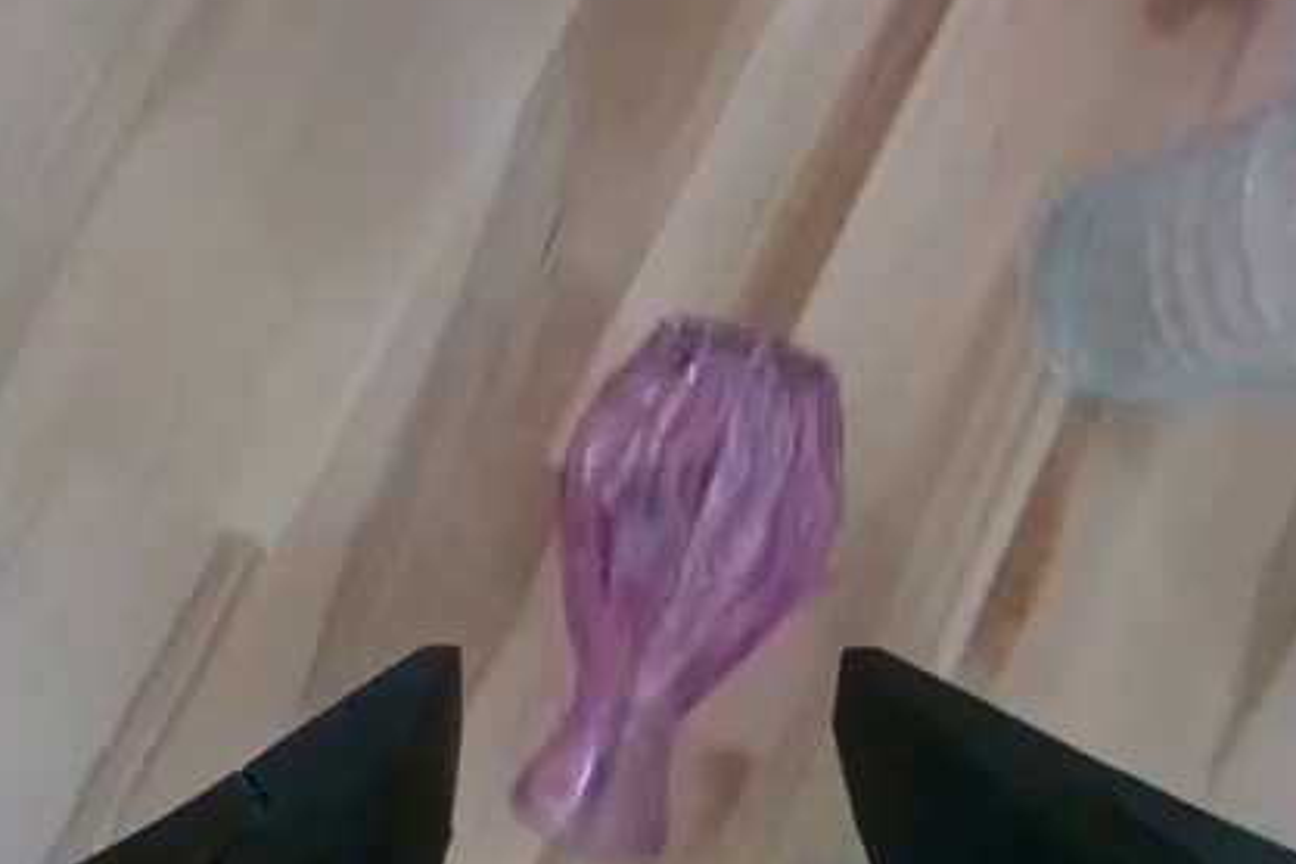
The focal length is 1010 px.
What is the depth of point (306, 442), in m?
0.222
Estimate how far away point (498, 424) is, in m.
0.235
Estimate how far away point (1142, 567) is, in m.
0.298
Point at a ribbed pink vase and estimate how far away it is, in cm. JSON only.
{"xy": [700, 483], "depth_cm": 19.4}
